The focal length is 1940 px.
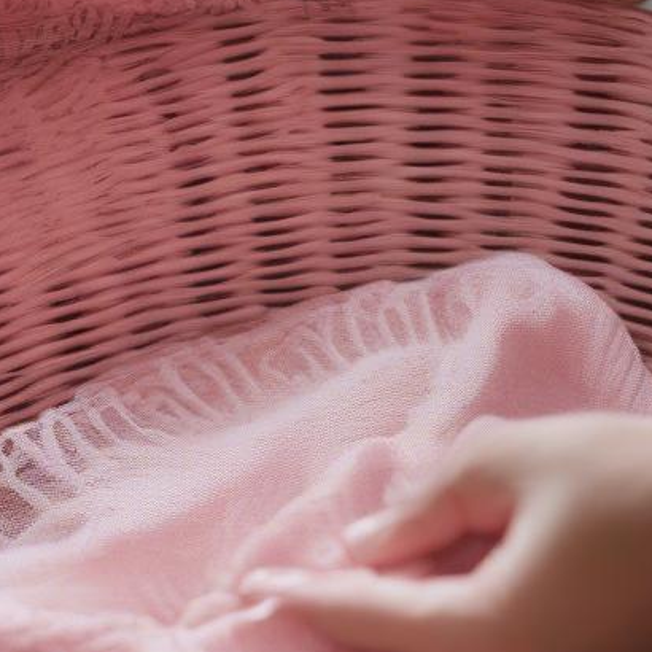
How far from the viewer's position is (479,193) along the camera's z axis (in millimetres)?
859

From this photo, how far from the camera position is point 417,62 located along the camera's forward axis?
2.78 feet

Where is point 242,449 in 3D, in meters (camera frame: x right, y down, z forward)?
(-0.03, 0.04, 0.70)

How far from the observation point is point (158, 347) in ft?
2.73

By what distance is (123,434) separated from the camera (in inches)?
30.0

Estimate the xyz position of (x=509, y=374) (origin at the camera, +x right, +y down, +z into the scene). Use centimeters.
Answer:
(7, 2, 73)

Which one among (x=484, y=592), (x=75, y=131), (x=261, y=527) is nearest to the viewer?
(x=484, y=592)

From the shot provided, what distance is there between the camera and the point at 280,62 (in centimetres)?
84

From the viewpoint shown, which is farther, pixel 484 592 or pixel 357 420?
pixel 357 420

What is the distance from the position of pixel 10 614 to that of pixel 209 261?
0.95 ft

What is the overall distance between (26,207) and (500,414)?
0.73 feet

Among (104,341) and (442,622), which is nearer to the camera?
(442,622)

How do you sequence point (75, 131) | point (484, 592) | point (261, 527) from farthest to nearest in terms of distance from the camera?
point (75, 131) > point (261, 527) > point (484, 592)

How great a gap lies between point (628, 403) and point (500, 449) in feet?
0.77

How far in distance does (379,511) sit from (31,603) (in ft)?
0.39

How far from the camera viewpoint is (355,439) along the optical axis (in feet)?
2.34

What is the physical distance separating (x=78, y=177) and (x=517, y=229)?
0.19 metres

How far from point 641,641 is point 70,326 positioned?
1.29 ft

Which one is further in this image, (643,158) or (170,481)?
(643,158)

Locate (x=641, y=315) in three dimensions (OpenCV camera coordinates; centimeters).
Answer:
(14, 0, 85)

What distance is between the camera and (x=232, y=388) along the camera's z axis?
0.79 meters

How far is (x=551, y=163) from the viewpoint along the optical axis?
2.79ft

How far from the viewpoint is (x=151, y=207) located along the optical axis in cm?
83
